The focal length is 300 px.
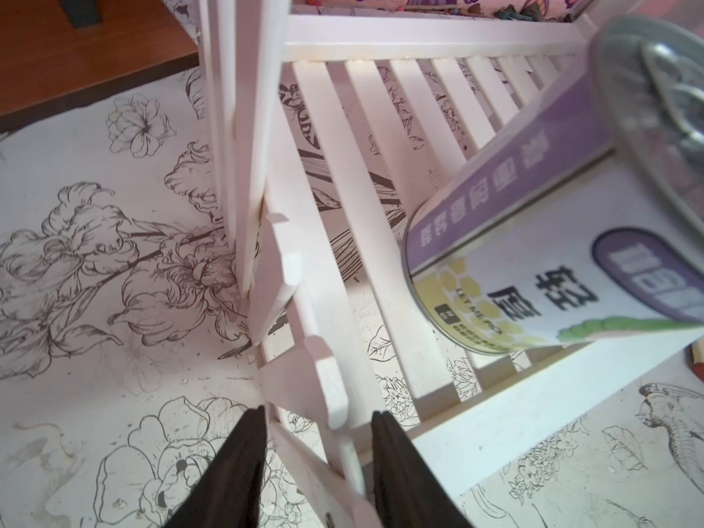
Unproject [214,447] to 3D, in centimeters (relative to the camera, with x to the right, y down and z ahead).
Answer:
(-9.5, 11.7, 19.4)

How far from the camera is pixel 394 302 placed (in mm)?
128

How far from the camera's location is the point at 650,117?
0.073 m

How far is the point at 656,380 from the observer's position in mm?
357

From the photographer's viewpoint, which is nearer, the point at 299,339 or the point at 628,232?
the point at 628,232

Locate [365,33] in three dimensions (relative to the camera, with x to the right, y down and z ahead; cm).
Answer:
(0.6, -11.9, 16.3)

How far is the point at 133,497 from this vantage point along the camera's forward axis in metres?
0.171

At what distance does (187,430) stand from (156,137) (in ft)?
0.744

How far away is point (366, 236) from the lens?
134 mm

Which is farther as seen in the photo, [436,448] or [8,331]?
[8,331]

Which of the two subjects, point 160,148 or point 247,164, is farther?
point 160,148

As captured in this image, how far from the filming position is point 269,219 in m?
0.082

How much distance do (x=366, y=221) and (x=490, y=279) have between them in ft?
0.193

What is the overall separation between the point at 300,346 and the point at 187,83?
0.995 feet

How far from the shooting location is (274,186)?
11.1cm

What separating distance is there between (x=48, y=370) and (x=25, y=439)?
38 mm

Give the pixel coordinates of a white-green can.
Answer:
(550, 256)

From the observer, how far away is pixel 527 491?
0.869 feet
